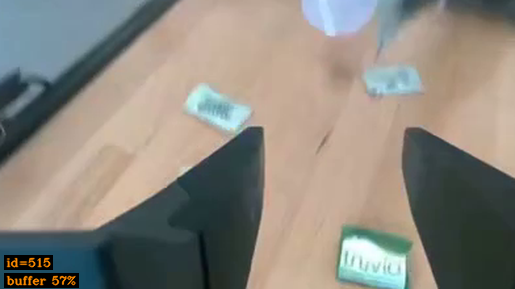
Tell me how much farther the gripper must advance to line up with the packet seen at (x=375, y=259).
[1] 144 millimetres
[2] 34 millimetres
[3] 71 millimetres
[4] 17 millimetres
[1]
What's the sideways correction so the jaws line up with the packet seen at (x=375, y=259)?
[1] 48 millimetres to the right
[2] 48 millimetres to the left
[1]
